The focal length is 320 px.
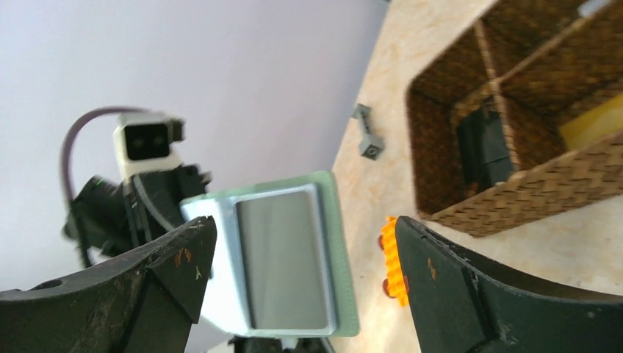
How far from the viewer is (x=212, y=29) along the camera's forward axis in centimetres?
66.7

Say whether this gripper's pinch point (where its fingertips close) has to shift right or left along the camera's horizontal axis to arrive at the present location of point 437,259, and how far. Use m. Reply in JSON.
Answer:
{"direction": "right", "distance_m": 0.044}

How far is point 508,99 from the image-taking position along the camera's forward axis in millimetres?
272

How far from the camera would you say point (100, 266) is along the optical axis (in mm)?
88

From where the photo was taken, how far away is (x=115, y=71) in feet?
2.06

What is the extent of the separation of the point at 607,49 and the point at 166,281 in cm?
32.5

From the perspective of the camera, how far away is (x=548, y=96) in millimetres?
279

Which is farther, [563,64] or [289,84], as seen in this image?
[289,84]

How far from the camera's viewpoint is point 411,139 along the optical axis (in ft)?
1.19

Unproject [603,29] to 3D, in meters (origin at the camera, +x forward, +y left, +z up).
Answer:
(0.222, -0.206, 0.105)

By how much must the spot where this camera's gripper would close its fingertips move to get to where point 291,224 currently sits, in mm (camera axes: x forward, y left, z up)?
(52, 9, -9)

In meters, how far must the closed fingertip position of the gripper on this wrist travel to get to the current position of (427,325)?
0.07

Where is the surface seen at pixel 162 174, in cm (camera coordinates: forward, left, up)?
(29.6, 14.0, 0.4)

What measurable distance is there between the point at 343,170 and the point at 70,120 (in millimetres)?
555

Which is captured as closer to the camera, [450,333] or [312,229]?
[450,333]

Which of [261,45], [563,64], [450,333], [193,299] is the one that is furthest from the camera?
[261,45]

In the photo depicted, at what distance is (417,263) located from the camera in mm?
119

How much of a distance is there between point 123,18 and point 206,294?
2.059 feet

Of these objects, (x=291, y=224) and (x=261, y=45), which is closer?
(x=291, y=224)

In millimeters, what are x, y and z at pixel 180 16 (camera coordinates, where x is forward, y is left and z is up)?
(645, 269, 332)

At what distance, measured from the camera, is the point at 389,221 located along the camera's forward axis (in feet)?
1.43

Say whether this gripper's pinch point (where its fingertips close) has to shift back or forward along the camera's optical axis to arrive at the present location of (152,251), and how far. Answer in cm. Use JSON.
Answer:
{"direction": "back", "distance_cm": 5.2}

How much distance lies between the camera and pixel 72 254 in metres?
0.66

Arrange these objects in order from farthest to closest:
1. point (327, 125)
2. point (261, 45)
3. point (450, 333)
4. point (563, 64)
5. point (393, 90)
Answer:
point (327, 125)
point (261, 45)
point (393, 90)
point (563, 64)
point (450, 333)

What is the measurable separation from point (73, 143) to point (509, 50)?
74.7 centimetres

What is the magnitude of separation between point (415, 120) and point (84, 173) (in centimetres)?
64.7

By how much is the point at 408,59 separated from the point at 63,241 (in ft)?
2.54
